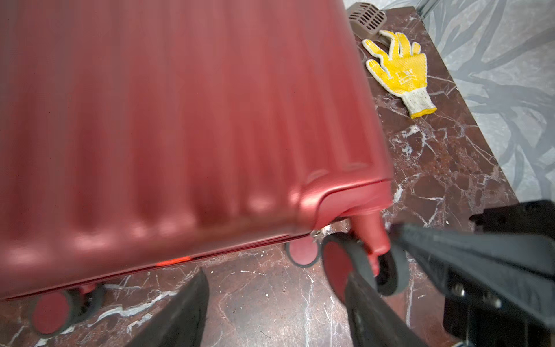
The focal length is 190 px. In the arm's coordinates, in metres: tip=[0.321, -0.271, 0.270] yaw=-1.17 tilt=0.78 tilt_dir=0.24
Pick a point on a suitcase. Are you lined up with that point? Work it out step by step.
Suitcase: pixel (191, 139)
Where the gripper would land if lowered vertically: (253, 249)
Error right in the picture ≈ -0.051 m
Error up in the picture ≈ 0.075 m
Picture right, in the arm's axes = (cos(yaw), sin(yaw)) = (cos(-1.17), sin(-1.17)) = (0.390, -0.921)
Picture up, in the arm's axes = (-sin(yaw), cos(yaw)) = (0.921, 0.390)
Move = error right * picture right + error up * picture up = -0.051 * (0.390, -0.921) + 0.075 * (0.921, 0.390) = (0.049, 0.076) m
Target = tip + move = (0.321, -0.271) + (0.049, 0.076) = (0.370, -0.195) m
Length of the move = sqrt(0.049^2 + 0.076^2) = 0.090 m
Lined up (within 0.02 m)? 0.090 >= 0.02, so no
